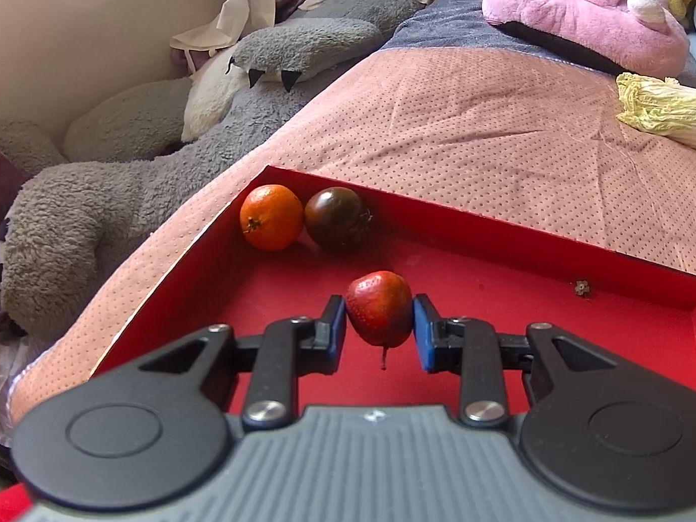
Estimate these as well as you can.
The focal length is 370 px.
Operator: In camera-relative terms, what left/right, up/down and forward/back movement carries the dark tomato near 335,216 to the position of the napa cabbage near 682,118? In cm, please. No need to be exact.
Robot: 39 centimeters right, then 12 centimeters up, then 11 centimeters forward
Operator: Tell me whether the red tray near 520,236 is left or right of the napa cabbage in the image.
Robot: left
Operator: What depth direction, closer to the camera or farther from it, takes the red strawberry near 379,313 to the napa cabbage?
Robot: farther
Operator: The red strawberry near 379,313 doesn't move. Which way, right or left, does the napa cabbage need to travel in the image to reach it?
Robot: left
Operator: The red tray near 520,236 stays put; to reach it, must the napa cabbage move farther from the camera or closer to it?
Robot: closer
Operator: Is the measured width of the dark tomato near 335,216 above 1.8 centimeters?
Robot: yes
Operator: For the napa cabbage to reach the red strawberry near 379,313, which vertical direction in the image does it need to move?
Robot: down
